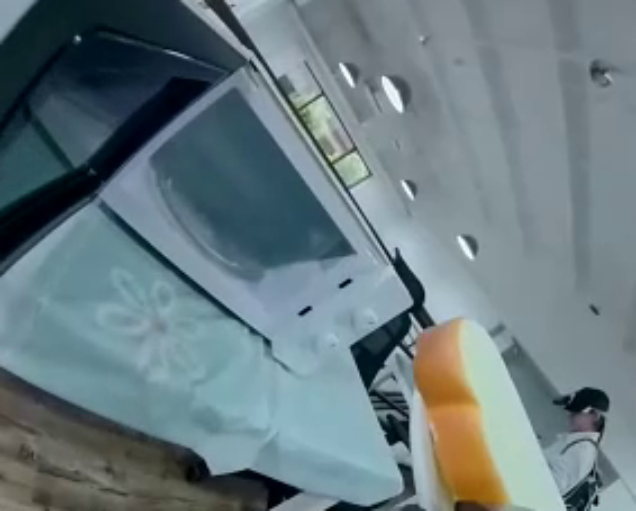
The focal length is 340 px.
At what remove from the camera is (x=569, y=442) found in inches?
41.03

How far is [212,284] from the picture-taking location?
503mm

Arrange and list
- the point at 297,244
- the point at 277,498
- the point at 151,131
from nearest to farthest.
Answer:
1. the point at 151,131
2. the point at 297,244
3. the point at 277,498

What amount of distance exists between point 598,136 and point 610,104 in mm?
362

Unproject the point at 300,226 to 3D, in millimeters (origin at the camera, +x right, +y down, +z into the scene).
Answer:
(-28, -45, 551)

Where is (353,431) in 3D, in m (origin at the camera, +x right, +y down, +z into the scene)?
(0.058, 0.354, 0.634)

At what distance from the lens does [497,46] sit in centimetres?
319.0

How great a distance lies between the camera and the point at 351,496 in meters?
0.62

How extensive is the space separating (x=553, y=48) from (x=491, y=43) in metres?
0.84

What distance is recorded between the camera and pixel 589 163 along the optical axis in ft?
9.09

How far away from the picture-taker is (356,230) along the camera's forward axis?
50.0 centimetres

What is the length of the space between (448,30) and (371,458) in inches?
181.07

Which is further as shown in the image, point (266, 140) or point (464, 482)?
point (266, 140)

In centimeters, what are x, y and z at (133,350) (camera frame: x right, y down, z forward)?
(-19.2, 8.6, 34.3)

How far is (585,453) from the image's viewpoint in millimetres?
954

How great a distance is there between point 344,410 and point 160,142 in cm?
56.9

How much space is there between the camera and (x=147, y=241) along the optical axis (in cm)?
48.6

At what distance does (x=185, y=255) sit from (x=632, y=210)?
3.79 metres

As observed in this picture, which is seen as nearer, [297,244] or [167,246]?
[167,246]

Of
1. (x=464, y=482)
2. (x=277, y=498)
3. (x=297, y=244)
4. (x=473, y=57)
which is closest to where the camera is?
(x=464, y=482)

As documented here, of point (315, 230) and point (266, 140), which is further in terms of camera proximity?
point (315, 230)

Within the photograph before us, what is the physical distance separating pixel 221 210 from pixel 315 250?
0.16 m

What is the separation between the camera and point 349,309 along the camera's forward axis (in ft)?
1.75
